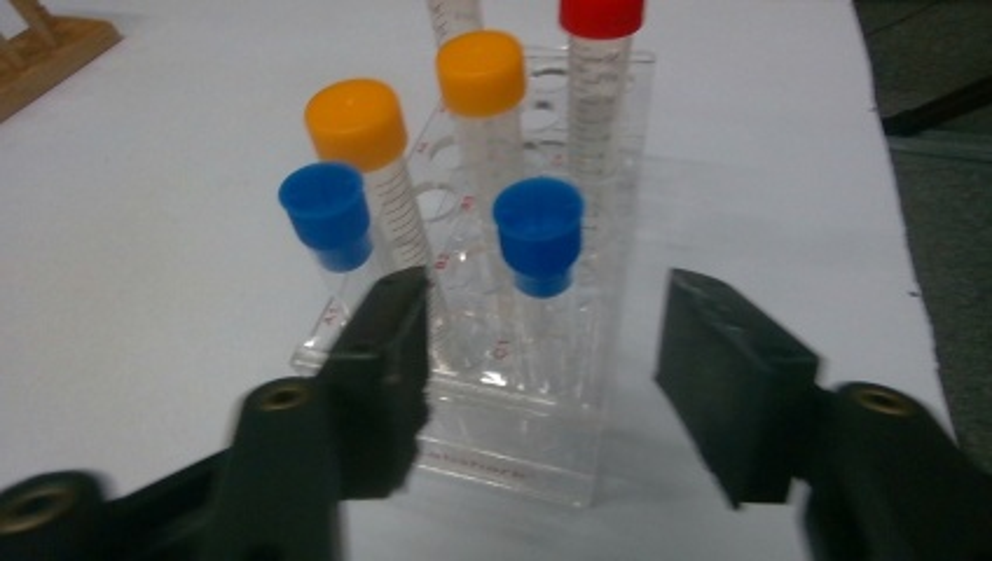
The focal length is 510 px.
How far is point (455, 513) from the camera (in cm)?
17.0
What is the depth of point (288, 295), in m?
0.234
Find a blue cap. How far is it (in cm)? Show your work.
Position in the image: (539, 204)
Opposite edges: (538, 178), (538, 298)
Span in pixels = 298 - 178 = 120 px
Actual span ~ 2.4 cm
Distance = focal length * actual span / span in pixels = 510 * 2.4 / 120 = 10.2 cm
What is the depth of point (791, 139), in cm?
26.4
